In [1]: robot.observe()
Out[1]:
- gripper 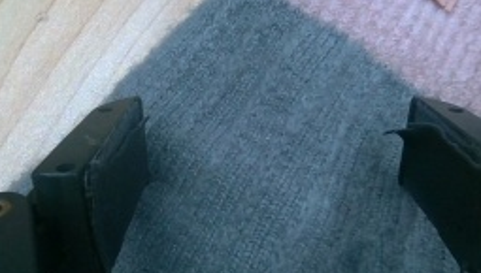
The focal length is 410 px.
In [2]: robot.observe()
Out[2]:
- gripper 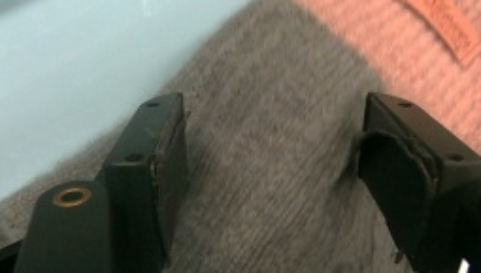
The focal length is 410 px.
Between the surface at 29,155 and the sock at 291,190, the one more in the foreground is the sock at 291,190.
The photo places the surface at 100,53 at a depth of 14.1 cm.
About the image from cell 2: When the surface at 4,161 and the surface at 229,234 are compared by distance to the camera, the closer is the surface at 229,234.
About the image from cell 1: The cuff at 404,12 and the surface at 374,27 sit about 0.9 cm from each other.
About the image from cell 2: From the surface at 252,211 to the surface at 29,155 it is 7.3 cm.
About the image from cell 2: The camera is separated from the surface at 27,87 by 13.3 cm.
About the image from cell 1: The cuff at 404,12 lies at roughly 10.8 cm from the camera.
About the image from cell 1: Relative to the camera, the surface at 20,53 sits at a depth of 13.2 cm.
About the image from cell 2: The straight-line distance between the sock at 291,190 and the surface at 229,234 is 1.9 cm.
